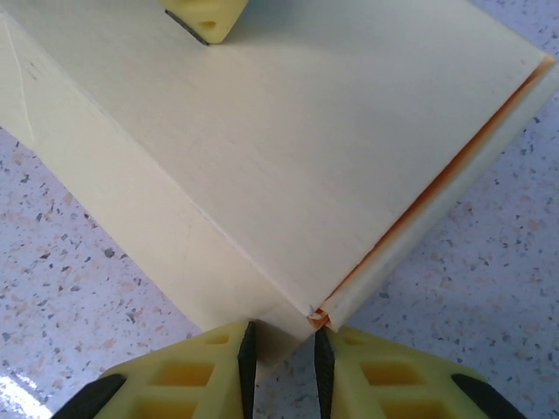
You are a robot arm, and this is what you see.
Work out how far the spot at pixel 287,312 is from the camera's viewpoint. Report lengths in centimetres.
Roughly 7.9 centimetres

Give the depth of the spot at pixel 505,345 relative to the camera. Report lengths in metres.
Roughly 0.113 metres

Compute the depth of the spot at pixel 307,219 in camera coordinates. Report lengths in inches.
Roughly 3.2 inches

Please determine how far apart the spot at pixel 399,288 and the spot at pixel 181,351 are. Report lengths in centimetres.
Roughly 7.8 centimetres

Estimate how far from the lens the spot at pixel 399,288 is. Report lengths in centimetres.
Roughly 11.8 centimetres

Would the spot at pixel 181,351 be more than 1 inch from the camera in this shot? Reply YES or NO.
YES

